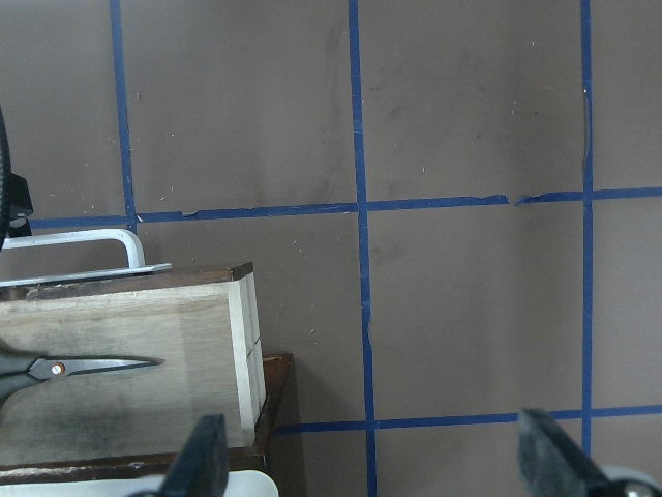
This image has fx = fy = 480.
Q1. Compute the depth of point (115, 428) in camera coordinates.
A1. 372mm.

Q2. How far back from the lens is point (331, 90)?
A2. 498mm.

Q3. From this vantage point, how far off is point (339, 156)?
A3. 504mm.

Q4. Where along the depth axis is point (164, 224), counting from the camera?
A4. 510mm.

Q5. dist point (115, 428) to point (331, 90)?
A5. 368mm.

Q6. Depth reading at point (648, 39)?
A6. 494mm.

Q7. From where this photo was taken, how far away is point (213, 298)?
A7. 358mm.

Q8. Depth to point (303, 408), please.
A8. 530mm.

